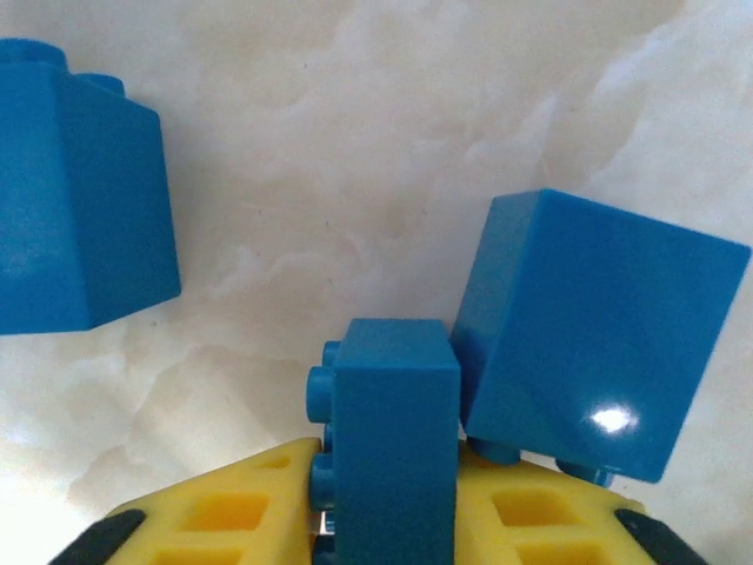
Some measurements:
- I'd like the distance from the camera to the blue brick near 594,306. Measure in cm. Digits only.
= 6.7
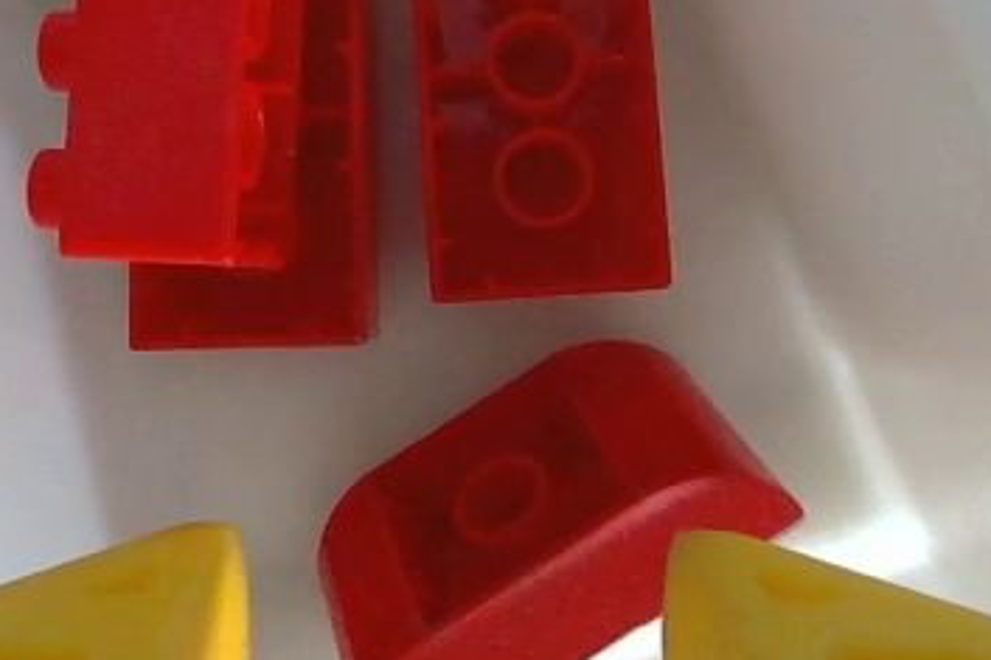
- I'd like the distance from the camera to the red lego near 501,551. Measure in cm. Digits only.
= 13.7
